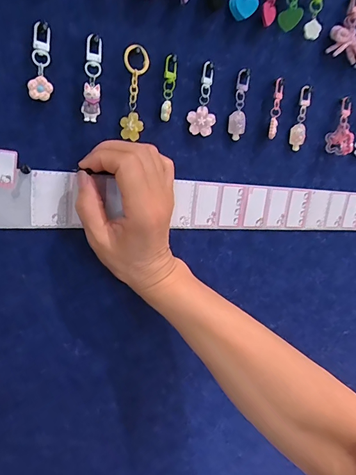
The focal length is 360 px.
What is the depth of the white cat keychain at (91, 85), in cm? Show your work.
Edges: (93, 34), (90, 122)
True size ≈ 7.4 cm
Size in the image = √((93 - 90)² + (122 - 34)²) = 88 px
Distance = focal length × true size / size in the image = 360 × 7.4 / 88 = 30.3 cm
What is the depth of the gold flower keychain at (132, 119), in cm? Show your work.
Edges: (137, 44), (132, 141)
True size ≈ 8.7 cm
Size in the image = √((137 - 132)² + (141 - 44)²) = 97 px
Distance = focal length × true size / size in the image = 360 × 8.7 / 97 = 32.3 cm
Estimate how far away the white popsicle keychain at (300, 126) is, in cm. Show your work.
Edges: (304, 85), (295, 151)
True size ≈ 7.6 cm
Size in the image = √((304 - 295)² + (151 - 85)²) = 67 px
Distance = focal length × true size / size in the image = 360 × 7.6 / 67 = 40.8 cm
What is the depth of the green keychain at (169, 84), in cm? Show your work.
Edges: (172, 54), (166, 122)
True size ≈ 6.4 cm
Size in the image = √((172 - 166)² + (122 - 54)²) = 68 px
Distance = focal length × true size / size in the image = 360 × 6.4 / 68 = 33.9 cm
